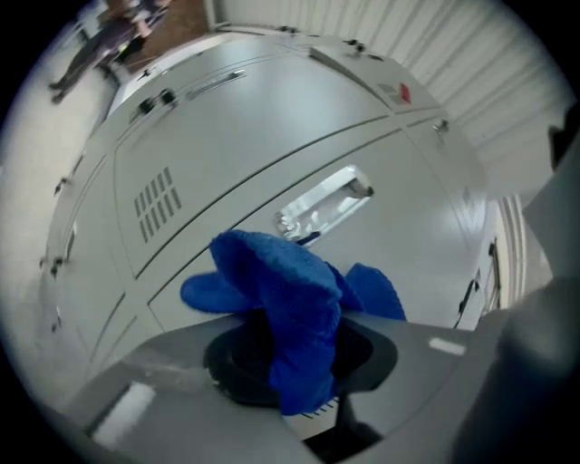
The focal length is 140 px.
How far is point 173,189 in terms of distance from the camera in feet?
0.39

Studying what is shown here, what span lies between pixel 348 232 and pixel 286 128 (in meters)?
0.14

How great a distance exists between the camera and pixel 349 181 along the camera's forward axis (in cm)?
13.2

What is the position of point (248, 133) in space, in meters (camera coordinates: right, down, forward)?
(-0.051, -0.118, 0.132)

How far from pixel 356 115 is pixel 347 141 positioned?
0.07m

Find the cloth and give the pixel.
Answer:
(288, 298)

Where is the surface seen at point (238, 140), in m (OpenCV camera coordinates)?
(-0.061, -0.107, 0.130)

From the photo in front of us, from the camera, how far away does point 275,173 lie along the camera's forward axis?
0.13 meters

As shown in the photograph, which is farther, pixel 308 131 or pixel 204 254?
pixel 308 131

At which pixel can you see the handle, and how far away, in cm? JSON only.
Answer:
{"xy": [322, 204], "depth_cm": 12.7}

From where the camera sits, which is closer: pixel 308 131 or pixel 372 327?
pixel 372 327

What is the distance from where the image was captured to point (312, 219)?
0.12 meters

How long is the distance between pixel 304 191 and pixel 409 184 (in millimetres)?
142

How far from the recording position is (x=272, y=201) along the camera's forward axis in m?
0.12

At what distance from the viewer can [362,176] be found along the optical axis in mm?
134

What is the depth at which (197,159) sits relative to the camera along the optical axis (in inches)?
4.93

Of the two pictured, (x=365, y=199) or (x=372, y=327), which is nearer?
(x=372, y=327)

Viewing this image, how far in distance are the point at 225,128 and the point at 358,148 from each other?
16.5 centimetres

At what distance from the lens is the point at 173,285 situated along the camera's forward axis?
10.7 cm
